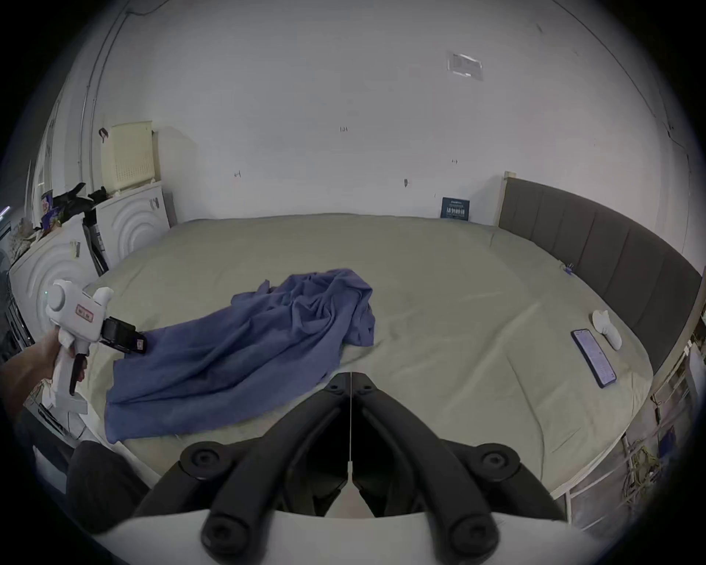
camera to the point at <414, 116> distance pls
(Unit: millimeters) 828 mm, roughly.
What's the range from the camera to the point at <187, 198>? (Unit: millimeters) Approximately 1076 mm.
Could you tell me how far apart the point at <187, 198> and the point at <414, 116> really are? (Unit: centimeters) That's roughly 151.3 cm.
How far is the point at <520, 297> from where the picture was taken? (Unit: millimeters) Its depth is about 402 mm.
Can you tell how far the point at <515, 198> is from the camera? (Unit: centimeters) I'd say 81.5 cm.
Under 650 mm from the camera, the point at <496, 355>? Yes.
